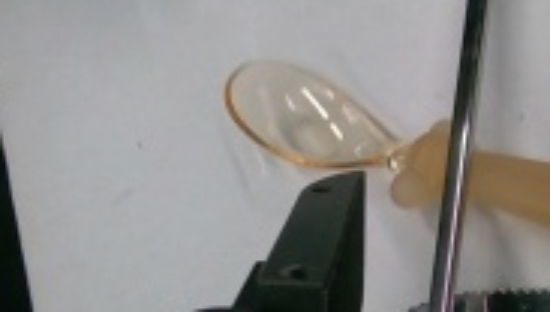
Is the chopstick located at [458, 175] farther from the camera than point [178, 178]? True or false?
false
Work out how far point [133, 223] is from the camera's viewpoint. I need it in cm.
approx. 18.2 cm
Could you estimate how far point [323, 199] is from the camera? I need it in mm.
approx. 96 mm
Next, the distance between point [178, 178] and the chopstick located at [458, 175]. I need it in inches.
approx. 3.1 in
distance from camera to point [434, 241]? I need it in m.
approx. 0.145 m
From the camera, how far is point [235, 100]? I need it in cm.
approx. 19.0 cm
